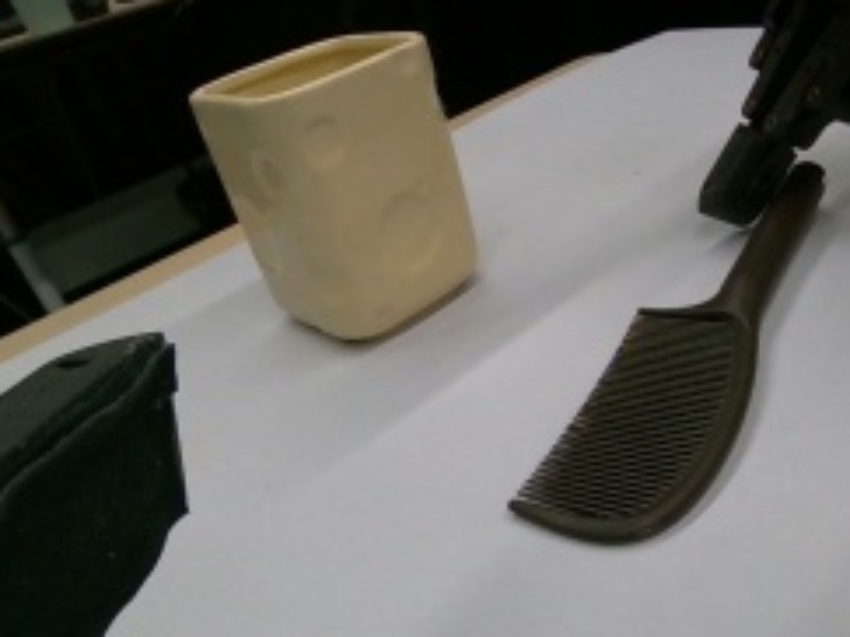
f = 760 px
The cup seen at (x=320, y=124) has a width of 3.6 inches.
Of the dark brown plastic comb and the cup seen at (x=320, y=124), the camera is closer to the dark brown plastic comb.
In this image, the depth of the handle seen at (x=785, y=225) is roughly 12.5 inches.
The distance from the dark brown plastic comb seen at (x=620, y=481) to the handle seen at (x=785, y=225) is 6.1 inches.
